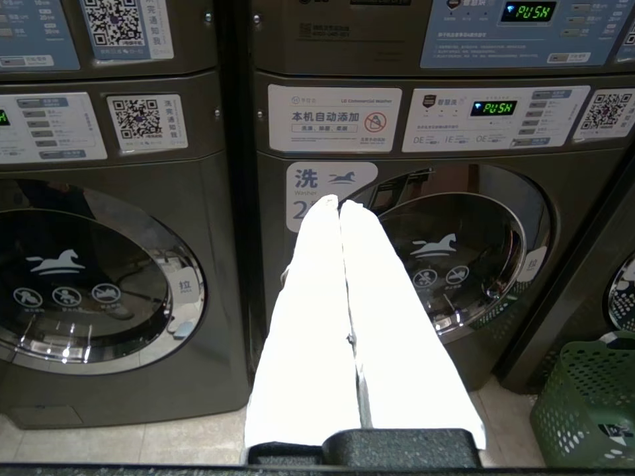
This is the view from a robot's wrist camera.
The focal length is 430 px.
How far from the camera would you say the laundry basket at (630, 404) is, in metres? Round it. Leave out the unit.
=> 1.34
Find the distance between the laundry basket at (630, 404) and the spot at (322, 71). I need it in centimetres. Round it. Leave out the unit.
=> 140
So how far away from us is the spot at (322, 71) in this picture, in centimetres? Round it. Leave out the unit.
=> 61
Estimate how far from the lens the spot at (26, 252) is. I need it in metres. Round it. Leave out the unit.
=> 0.78
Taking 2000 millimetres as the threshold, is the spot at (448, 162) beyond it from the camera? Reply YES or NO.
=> NO.
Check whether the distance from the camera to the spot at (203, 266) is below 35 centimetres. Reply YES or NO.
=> NO.
